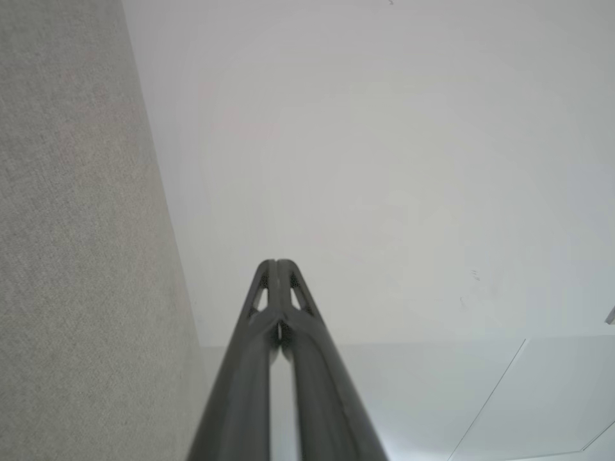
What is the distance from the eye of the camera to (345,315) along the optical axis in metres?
0.803

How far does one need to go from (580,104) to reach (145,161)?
64.1cm

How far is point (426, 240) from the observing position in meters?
0.673

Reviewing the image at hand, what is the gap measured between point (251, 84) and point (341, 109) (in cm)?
15.5

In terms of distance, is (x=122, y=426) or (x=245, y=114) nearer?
(x=122, y=426)

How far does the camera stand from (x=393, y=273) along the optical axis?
0.718 metres

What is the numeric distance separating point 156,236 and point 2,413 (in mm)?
226

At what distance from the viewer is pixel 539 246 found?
26.60 inches

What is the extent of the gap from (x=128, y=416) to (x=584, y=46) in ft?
2.392

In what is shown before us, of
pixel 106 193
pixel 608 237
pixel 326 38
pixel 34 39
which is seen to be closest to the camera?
pixel 34 39

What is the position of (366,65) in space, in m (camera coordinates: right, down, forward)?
(0.091, -0.259, 0.492)

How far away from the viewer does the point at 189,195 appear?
0.612m

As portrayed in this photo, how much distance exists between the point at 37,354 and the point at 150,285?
6.23 inches

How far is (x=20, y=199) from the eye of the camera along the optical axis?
0.159 metres

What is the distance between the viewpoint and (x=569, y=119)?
521 millimetres

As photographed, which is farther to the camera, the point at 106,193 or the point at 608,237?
the point at 608,237

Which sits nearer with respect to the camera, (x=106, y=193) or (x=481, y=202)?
(x=106, y=193)

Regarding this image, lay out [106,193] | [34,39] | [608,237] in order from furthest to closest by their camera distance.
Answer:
1. [608,237]
2. [106,193]
3. [34,39]

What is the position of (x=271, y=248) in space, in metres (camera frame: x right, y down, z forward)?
(-0.081, 0.038, 0.691)

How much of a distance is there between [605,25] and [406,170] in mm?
333

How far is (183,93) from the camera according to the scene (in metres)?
0.505

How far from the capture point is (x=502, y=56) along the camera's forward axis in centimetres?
46.7

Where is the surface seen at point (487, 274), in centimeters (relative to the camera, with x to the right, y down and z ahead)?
(38.5, 9.5, 71.8)
